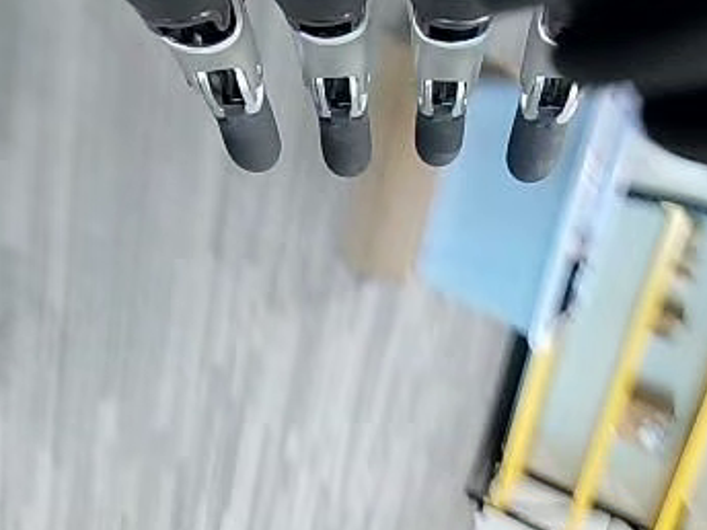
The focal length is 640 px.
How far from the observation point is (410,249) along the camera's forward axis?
100.8cm

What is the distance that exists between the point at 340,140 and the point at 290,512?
1.059 metres

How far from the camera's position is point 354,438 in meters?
1.266

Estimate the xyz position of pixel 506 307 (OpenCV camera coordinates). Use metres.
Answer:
(0.234, 0.065, 0.969)

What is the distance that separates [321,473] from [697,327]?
1572 mm

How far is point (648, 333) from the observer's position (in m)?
2.205

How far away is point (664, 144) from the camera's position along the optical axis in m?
0.094

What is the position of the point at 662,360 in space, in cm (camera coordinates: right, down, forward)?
(108.4, 33.6, 219.7)

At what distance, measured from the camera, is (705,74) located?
0.072m

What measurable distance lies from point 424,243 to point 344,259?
0.132 metres

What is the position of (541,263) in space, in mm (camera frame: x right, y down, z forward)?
(276, -1, 932)

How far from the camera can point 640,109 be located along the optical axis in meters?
0.096

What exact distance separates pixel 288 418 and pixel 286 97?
1.645 feet

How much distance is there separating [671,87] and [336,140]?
0.349 ft

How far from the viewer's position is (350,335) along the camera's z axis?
3.678 ft

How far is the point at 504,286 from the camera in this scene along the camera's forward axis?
3.171 ft

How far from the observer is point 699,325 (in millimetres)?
2133
